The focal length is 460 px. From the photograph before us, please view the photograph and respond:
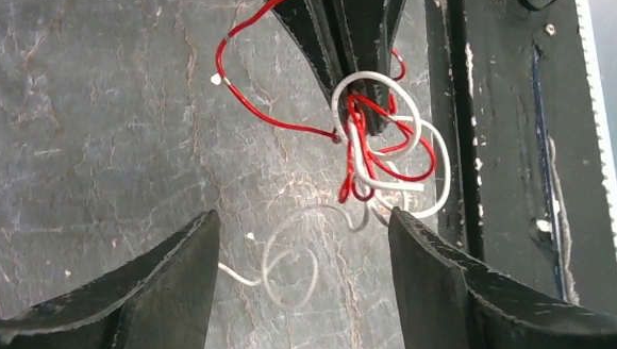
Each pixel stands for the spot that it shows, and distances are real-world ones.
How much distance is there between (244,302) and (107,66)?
15.7 cm

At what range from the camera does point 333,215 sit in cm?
28.5

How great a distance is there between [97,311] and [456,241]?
0.270 m

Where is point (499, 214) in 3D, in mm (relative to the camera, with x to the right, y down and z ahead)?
(133, 28, 320)

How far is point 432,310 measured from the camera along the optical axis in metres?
0.097

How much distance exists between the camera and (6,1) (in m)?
0.257

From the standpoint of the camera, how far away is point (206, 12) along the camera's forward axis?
0.955 ft

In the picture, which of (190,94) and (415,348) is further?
(190,94)

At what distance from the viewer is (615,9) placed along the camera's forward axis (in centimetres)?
40.0

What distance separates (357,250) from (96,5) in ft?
0.711

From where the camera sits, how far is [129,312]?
7.5cm

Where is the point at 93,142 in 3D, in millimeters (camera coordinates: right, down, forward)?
(-120, -18, 254)

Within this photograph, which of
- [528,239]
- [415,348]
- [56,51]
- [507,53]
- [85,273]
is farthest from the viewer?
[507,53]

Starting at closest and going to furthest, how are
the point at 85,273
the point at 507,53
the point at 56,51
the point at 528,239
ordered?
the point at 85,273 → the point at 56,51 → the point at 528,239 → the point at 507,53

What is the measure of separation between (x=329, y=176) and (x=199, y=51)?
0.112m

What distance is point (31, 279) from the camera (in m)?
0.231

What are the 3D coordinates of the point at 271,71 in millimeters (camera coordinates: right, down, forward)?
(-24, -66, 294)

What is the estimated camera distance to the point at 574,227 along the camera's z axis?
332mm

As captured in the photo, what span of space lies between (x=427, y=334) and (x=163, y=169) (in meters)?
0.197

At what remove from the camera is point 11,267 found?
9.03 inches

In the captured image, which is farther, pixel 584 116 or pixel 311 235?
pixel 584 116

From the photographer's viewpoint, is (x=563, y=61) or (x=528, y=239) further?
(x=563, y=61)

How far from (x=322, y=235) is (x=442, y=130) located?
0.119 metres
